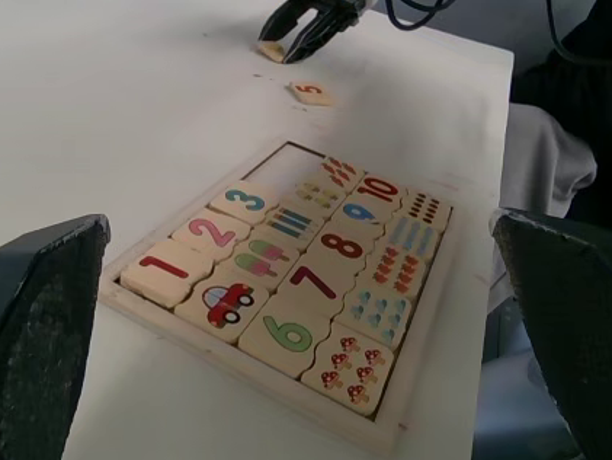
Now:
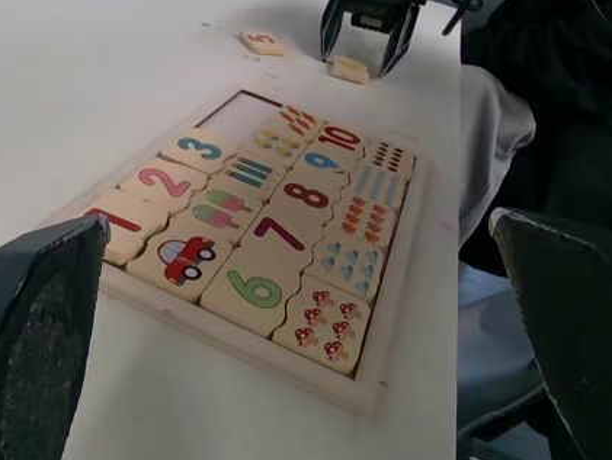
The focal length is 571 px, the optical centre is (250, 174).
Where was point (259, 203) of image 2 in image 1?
[297, 252]
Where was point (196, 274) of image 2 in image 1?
[236, 318]
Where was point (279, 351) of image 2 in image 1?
[306, 392]
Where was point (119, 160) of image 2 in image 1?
[172, 211]
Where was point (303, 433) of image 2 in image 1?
out of view
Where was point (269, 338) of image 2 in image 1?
[298, 379]
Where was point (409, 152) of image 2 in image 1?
[445, 202]
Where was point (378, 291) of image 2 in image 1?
[403, 339]
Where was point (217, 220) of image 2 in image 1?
[257, 268]
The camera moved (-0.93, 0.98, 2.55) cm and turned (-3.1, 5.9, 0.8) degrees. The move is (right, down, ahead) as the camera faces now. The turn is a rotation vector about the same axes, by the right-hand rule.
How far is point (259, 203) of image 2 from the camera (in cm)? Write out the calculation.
In image 1: (297, 252)
Lens distortion: small
Corrected for the turn = (297, 252) rotated by (3.1, -5.9, -0.8) degrees = (239, 220)
Parallax in x = 239 − 259 = -20 px
Pixels from centre = 239 − 250 = -11 px
Depth = (focal length × move right − pixels from centre × move ahead) / parallax = (571 × (-0.93) − (-11) × 2.55) / (-20) = (-531.03 − (-28.05)) / (-20) = -502.98 / (-20) = 25.1 cm
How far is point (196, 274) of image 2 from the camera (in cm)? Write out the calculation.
In image 1: (236, 318)
Lens distortion: small
Corrected for the turn = (236, 318) rotated by (3.1, -5.9, -0.8) degrees = (179, 287)
Parallax in x = 179 − 196 = -17 px
Pixels from centre = 179 − 250 = -71 px
Depth = (focal length × move right − pixels from centre × move ahead) / parallax = (571 × (-0.93) − (-71) × 2.55) / (-17) = (-531.03 − (-181.05)) / (-17) = -349.98 / (-17) = 20.6 cm
